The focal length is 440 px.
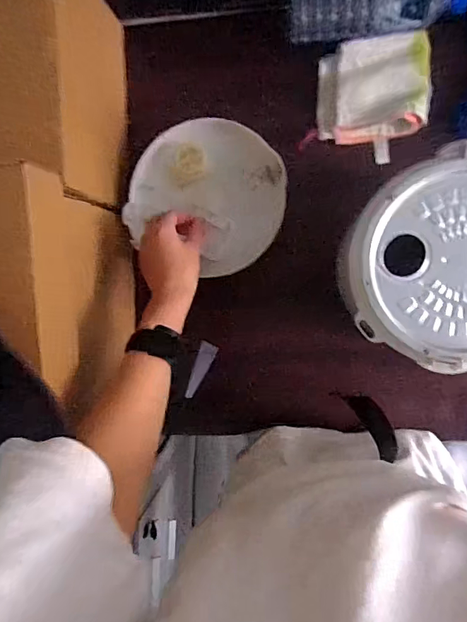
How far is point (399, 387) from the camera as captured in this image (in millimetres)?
640

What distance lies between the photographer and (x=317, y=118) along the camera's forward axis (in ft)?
1.98

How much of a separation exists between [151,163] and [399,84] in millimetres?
340

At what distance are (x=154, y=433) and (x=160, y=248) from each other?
0.661 feet

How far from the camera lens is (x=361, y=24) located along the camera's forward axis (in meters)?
0.56

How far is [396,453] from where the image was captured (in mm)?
459

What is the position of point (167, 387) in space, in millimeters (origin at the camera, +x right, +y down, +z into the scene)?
(-68, 79, 452)

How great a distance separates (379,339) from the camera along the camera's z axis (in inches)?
17.44

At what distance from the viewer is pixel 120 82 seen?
0.62 metres

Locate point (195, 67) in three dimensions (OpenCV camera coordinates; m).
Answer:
(-0.054, -0.349, 0.627)

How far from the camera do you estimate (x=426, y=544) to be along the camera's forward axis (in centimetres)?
31.2

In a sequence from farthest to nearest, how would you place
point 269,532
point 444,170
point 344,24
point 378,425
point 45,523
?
point 344,24, point 378,425, point 444,170, point 269,532, point 45,523

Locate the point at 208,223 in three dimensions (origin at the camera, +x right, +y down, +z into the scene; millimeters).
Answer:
(-33, -115, 575)

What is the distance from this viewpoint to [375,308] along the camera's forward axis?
430 millimetres

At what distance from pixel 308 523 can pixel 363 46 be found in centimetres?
56.6

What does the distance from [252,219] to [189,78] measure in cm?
23.9

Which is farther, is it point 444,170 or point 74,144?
point 74,144

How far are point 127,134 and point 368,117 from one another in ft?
1.12

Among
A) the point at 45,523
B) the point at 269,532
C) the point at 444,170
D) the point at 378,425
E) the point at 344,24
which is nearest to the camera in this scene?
the point at 45,523

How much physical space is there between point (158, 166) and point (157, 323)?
24.3cm

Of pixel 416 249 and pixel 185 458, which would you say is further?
pixel 185 458

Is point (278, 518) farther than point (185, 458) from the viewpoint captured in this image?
No

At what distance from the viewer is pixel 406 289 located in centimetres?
42.8
